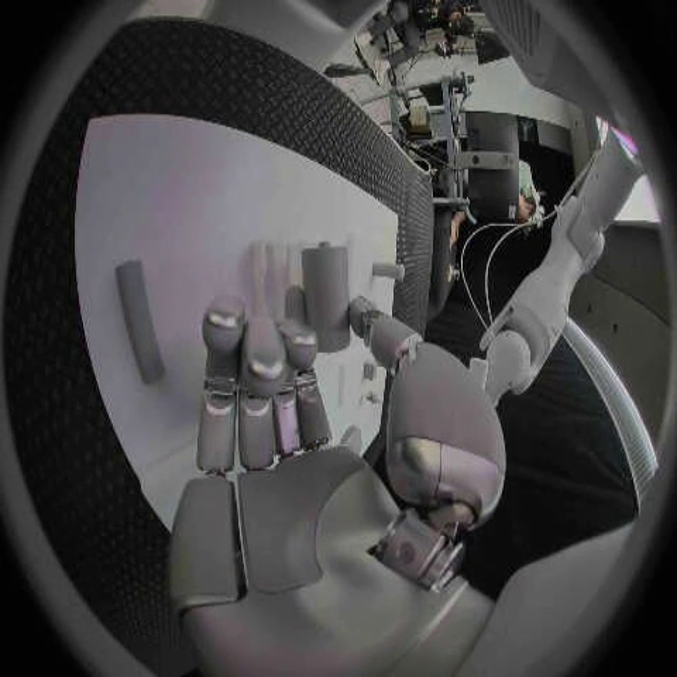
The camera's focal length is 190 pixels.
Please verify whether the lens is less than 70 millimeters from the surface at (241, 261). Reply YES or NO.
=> NO
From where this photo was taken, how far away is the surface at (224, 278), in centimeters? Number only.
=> 11.2
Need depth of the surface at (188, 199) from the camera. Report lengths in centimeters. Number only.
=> 8.2
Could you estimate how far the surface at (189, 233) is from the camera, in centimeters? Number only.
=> 8.7
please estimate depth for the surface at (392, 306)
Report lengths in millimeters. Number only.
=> 353
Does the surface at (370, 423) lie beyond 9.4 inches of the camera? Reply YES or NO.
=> YES
